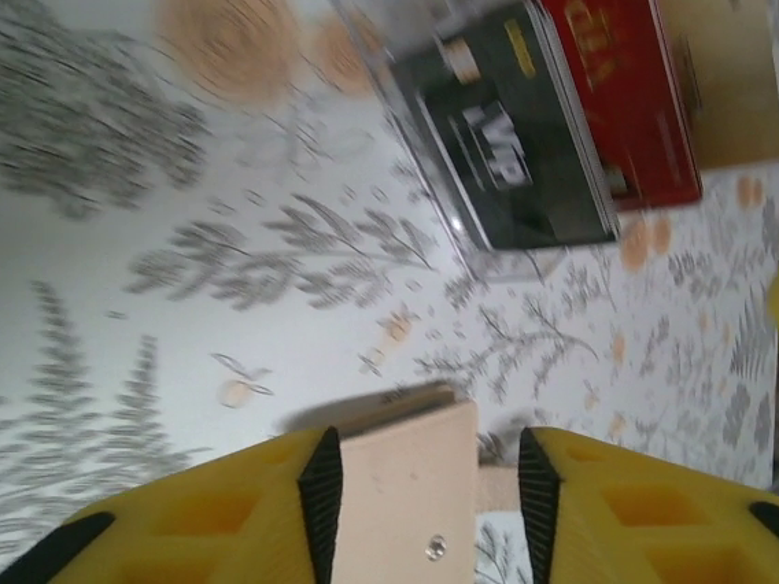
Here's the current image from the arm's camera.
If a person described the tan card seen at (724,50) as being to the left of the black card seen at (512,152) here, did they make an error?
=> Yes.
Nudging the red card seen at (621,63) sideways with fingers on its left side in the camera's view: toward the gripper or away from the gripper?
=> Away from the gripper.
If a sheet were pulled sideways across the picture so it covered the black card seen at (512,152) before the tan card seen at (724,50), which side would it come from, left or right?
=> Left.
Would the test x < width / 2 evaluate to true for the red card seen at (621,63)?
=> No.
